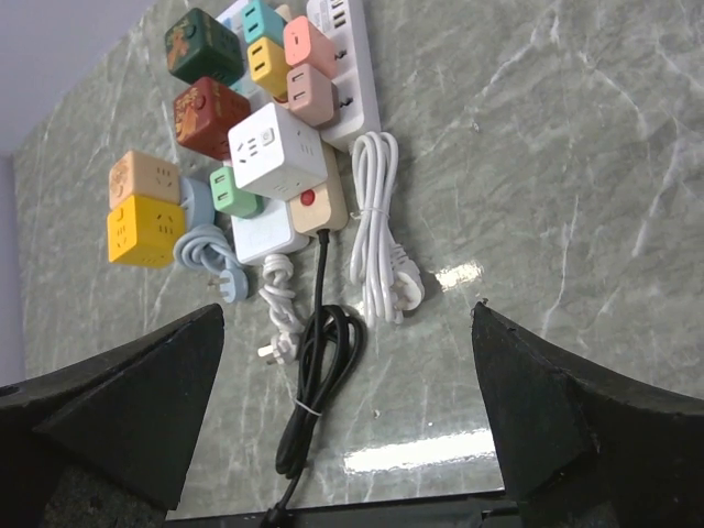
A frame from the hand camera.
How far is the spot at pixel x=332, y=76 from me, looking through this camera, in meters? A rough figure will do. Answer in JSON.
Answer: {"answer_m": 0.40}
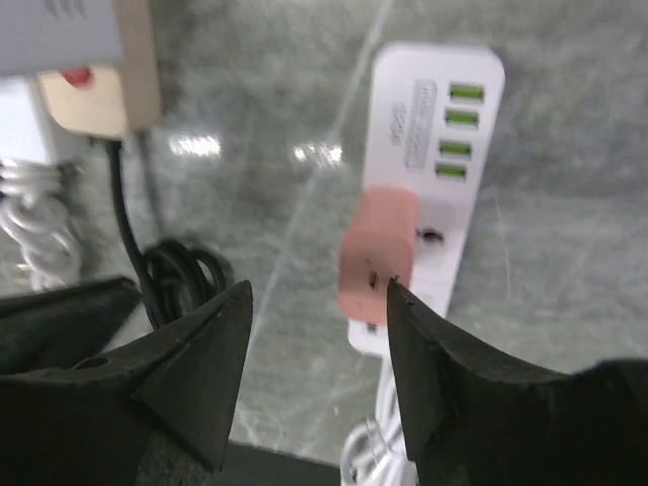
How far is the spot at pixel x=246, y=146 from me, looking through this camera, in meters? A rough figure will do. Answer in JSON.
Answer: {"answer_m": 0.21}
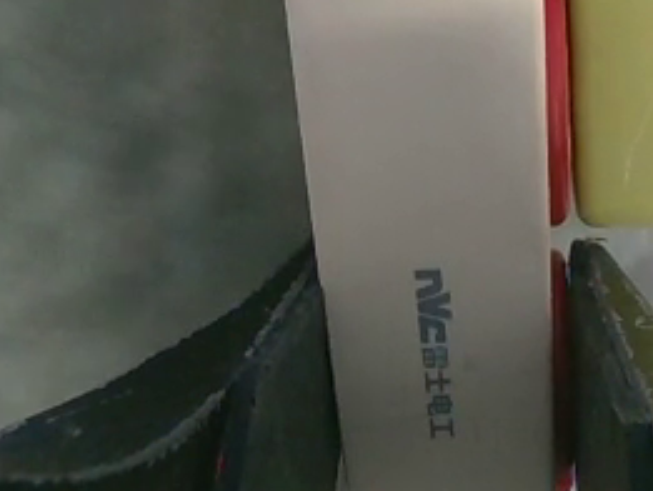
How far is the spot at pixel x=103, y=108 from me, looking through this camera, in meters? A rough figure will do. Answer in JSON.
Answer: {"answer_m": 0.14}
